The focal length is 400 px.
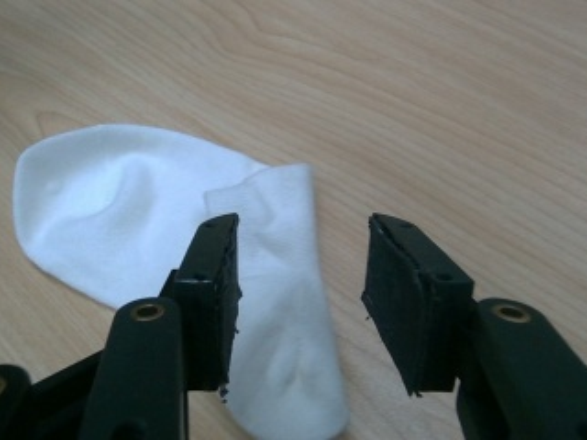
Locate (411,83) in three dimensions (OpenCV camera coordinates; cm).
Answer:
(6.0, -7.0, 20.8)

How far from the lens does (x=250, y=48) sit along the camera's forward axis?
21.8 cm

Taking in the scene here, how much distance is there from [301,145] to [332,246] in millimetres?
53

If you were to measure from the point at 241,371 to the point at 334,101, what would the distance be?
13.4 cm

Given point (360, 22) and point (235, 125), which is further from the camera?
point (360, 22)

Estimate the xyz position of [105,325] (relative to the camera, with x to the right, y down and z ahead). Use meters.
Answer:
(-0.069, 0.039, 0.141)

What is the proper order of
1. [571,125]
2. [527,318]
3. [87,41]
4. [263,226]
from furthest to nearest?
[87,41]
[571,125]
[263,226]
[527,318]

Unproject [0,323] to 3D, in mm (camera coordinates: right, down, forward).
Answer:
(-108, 38, 140)

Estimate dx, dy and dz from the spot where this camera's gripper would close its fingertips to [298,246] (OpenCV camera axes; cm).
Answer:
(0.0, 0.4, 3.8)

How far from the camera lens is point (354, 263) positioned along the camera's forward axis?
6.21 inches

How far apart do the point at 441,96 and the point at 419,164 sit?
0.152 ft

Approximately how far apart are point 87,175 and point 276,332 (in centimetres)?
10.5

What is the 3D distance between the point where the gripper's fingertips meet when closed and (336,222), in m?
0.056

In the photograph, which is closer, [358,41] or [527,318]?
[527,318]

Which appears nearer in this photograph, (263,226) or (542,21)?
(263,226)

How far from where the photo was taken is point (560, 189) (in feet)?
0.586

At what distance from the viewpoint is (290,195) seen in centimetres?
15.7

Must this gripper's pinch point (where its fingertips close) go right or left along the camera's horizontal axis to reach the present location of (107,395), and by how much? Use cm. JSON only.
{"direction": "left", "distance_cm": 2.6}

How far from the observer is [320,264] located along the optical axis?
15.6 centimetres

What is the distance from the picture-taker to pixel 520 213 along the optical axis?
0.564ft

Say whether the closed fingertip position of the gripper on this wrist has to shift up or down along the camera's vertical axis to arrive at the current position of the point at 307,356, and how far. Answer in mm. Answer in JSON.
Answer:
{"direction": "down", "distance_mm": 40}

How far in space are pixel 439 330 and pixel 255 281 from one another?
81 mm

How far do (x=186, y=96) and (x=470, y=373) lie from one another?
0.586ft

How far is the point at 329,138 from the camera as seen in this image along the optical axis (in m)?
0.189

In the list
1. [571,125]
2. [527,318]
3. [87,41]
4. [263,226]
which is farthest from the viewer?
[87,41]

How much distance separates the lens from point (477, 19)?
0.773ft

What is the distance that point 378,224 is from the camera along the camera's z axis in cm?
9.6
